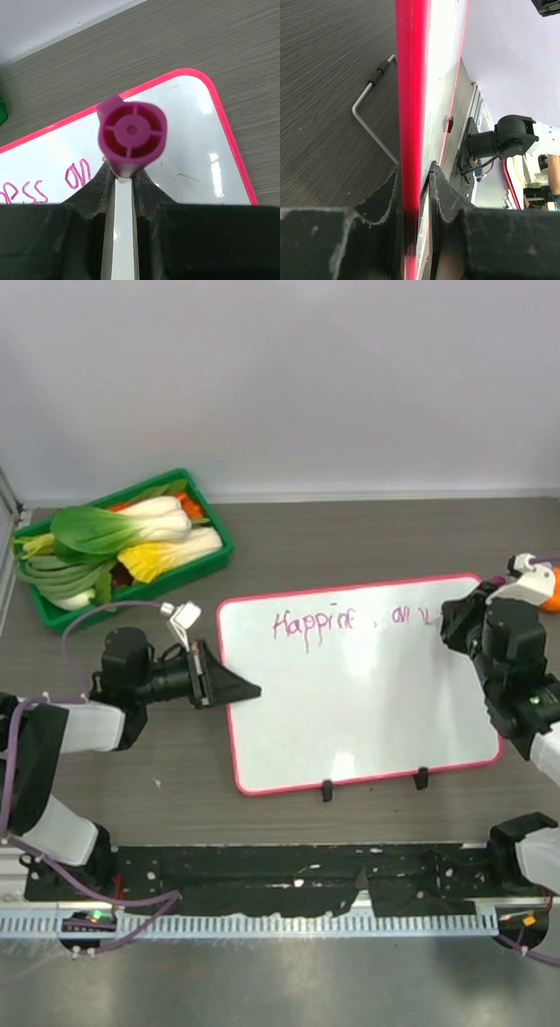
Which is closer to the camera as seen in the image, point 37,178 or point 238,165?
point 238,165

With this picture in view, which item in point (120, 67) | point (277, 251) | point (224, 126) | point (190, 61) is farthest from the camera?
point (120, 67)

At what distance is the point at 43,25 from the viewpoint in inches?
21.18

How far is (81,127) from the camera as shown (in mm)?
198

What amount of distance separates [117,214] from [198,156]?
0.088 m

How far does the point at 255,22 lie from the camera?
36.9cm

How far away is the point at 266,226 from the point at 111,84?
41.8cm

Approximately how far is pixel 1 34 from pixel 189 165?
588 millimetres

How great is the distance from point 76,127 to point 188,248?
0.592 feet

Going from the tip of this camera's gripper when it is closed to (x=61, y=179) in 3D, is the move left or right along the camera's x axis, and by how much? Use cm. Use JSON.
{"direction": "left", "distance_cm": 6.3}

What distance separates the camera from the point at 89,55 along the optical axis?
0.476 m

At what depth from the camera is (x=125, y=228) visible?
0.208 m

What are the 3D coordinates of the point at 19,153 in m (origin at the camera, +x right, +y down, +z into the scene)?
(-0.116, 0.013, 0.212)

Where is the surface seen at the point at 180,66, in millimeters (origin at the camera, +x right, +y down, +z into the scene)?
(68, -124, 390)

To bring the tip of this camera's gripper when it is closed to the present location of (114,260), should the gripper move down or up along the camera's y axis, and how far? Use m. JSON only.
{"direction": "down", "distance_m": 0.097}

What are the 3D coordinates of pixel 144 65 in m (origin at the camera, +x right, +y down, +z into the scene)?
(0.008, -0.135, 0.417)

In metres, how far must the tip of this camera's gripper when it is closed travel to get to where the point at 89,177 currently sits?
0.068

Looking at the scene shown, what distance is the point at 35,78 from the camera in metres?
0.513

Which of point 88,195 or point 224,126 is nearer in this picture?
point 88,195

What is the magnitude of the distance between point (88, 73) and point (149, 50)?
131 mm

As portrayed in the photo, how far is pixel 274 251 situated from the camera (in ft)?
0.104

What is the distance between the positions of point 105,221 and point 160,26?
17.27 inches

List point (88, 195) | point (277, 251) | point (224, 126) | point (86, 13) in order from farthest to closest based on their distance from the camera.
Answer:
point (86, 13), point (224, 126), point (88, 195), point (277, 251)

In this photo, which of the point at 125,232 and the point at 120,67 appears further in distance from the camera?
the point at 120,67

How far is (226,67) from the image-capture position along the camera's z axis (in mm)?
360

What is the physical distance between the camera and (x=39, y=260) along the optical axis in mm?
29

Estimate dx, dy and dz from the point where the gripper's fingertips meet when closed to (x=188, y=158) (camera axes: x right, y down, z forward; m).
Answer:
(0.050, -0.003, 0.039)
